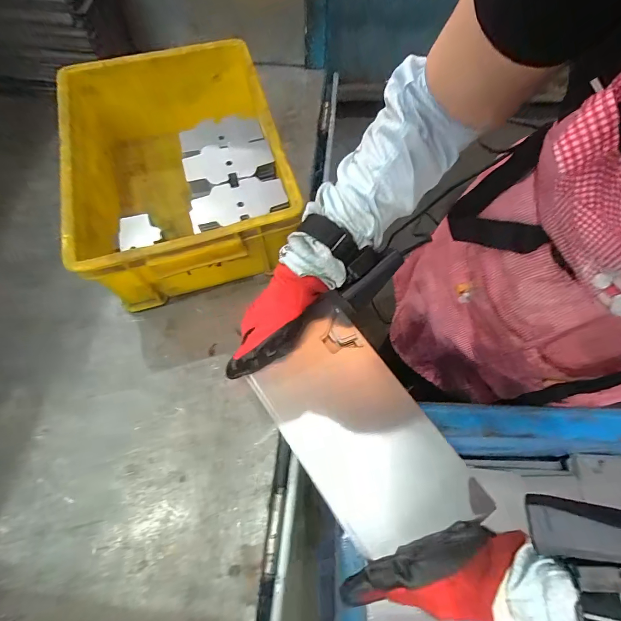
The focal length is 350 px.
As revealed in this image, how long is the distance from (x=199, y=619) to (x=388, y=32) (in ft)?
5.696

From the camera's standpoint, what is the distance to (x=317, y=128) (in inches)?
25.04

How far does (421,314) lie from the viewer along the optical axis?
2.031 ft

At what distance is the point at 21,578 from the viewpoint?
1.163ft

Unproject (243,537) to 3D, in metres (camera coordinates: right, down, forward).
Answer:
(-0.071, 0.241, 0.370)

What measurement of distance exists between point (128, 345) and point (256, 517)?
265mm

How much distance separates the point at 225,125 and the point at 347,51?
1.102 meters

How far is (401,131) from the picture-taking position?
293 millimetres

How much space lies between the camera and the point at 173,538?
0.369m

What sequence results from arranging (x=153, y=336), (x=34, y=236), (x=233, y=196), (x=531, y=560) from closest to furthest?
(x=531, y=560), (x=233, y=196), (x=153, y=336), (x=34, y=236)

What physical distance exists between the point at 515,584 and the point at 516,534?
0.152 ft

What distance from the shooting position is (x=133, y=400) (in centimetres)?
42.9

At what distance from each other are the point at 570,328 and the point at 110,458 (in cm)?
52.9

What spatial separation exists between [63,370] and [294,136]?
1.759 feet

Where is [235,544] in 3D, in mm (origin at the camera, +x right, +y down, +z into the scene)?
(-79, 247, 367)

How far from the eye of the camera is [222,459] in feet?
1.313

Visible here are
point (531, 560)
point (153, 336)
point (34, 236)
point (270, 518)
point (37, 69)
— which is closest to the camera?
point (531, 560)

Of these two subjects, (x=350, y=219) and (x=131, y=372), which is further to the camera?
(x=131, y=372)

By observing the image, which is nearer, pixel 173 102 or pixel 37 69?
pixel 173 102

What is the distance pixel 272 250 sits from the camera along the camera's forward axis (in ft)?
1.563

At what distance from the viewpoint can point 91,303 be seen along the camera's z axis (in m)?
0.475

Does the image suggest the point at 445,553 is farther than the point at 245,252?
No

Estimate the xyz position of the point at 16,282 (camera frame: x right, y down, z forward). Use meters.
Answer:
(-0.417, -0.040, 0.492)
